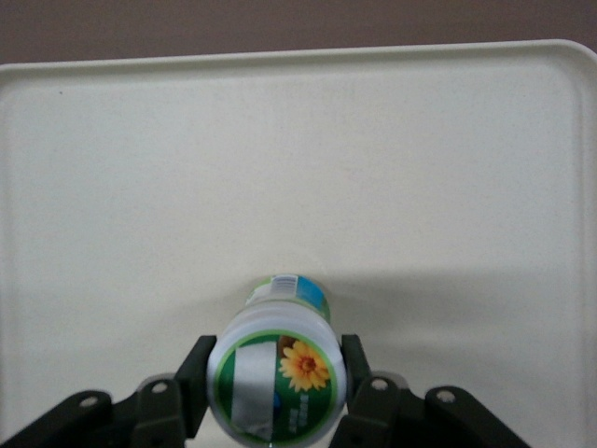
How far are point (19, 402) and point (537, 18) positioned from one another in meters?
0.40

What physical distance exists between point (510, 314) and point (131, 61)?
27.6 centimetres

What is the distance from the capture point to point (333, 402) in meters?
0.13

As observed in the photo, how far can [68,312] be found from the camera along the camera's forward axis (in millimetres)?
225

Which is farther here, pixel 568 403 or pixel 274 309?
pixel 568 403

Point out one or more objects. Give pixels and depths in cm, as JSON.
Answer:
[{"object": "tray", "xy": [299, 159], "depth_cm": 22.1}, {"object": "gum", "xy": [278, 377], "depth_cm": 12.8}]

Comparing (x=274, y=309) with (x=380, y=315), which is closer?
(x=274, y=309)

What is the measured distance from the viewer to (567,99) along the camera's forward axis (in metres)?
0.22

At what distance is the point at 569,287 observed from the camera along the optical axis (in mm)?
218

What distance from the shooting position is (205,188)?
222 millimetres

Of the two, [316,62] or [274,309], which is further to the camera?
[316,62]

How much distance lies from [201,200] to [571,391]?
0.842ft

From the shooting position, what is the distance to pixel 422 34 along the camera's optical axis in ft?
0.72

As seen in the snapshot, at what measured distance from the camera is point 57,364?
0.23 m

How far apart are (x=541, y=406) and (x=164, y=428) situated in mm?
236

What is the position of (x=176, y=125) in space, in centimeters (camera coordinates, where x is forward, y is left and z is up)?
(22.2, 7.8, 6.1)

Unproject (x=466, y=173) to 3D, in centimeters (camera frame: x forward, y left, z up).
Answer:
(21.9, -10.0, 3.1)

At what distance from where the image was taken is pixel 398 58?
21.8 cm
